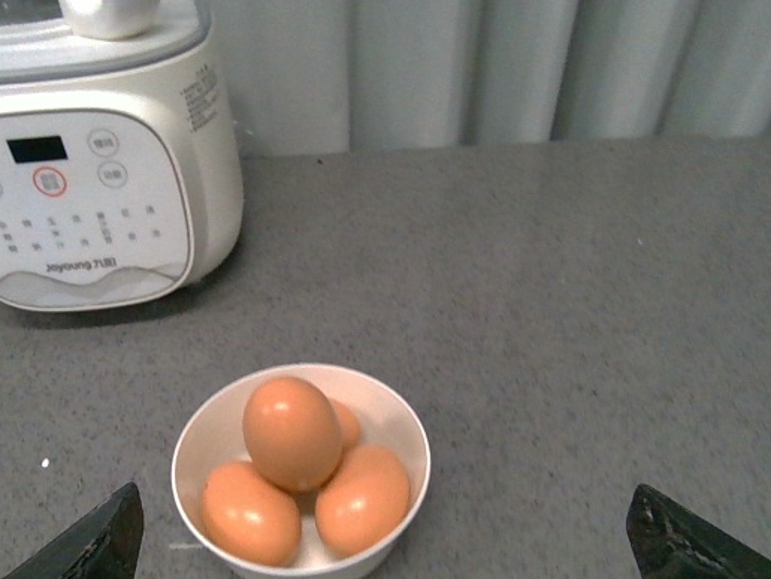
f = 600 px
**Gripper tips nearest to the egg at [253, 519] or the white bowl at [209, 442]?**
The egg

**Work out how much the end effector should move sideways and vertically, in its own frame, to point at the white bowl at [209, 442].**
2.6 inches left and 4.4 inches down

